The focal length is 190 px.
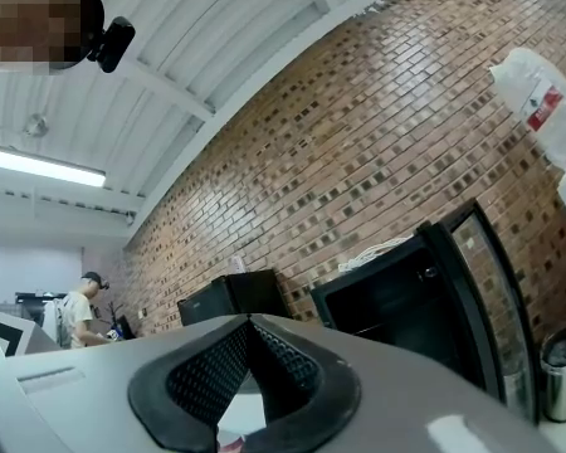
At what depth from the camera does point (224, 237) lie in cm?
129.3

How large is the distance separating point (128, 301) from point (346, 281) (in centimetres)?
293.7

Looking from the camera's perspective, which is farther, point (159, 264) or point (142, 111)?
point (159, 264)

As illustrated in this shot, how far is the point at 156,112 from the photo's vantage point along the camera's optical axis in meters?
1.432

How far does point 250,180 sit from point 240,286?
2.434 feet

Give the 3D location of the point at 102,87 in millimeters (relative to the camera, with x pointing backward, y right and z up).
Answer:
(-935, -1463, 1206)

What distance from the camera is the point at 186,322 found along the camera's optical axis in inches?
32.08

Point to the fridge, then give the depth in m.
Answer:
[398, 300], 0.687 m

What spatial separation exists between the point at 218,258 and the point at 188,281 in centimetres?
42.7

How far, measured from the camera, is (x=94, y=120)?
1.104m

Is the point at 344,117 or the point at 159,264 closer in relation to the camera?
the point at 344,117

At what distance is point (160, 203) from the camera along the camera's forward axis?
185.8 cm

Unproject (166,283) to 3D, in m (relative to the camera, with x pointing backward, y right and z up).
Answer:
(-1.592, -1.122, -0.572)

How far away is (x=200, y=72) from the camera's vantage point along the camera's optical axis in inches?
53.73

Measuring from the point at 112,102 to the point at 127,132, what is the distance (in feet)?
1.200

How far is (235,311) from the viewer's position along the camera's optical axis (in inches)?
27.02

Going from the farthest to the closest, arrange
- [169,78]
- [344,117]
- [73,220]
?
[73,220]
[169,78]
[344,117]

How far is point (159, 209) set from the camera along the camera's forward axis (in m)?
1.857
